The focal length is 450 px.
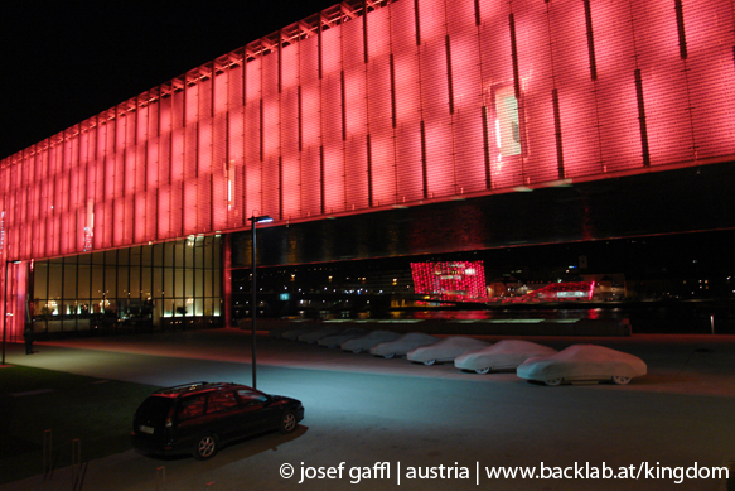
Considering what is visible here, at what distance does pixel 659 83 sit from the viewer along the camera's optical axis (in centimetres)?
1540

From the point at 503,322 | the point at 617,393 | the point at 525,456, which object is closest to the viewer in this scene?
the point at 525,456

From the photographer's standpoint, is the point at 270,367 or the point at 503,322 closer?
the point at 270,367

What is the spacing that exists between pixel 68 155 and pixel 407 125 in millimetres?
30770

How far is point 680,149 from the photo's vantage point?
49.2 ft

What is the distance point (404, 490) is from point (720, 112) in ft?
50.1

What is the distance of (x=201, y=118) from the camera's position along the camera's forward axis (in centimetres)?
2727

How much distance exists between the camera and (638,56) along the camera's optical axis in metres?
15.8

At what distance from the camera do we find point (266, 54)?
2495 centimetres

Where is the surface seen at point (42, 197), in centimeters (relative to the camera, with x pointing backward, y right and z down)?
(-3886, -2815, -415)

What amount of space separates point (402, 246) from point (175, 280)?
23903 millimetres

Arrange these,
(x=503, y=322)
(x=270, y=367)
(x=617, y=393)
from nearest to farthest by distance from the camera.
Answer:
(x=617, y=393)
(x=270, y=367)
(x=503, y=322)

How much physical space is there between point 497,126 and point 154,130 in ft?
74.9

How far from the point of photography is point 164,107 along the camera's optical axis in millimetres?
29348

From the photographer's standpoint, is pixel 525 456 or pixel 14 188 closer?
pixel 525 456

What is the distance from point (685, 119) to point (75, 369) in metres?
27.8

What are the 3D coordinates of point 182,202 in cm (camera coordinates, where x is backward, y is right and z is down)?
(-2780, -1144, -265)

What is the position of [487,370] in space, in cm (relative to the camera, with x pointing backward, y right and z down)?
(-1815, 478, 498)

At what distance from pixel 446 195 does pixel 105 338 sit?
1389 inches

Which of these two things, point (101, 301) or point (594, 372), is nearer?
point (594, 372)

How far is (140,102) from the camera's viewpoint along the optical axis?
30.7 m

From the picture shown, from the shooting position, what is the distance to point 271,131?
24159mm

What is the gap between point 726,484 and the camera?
22.7ft
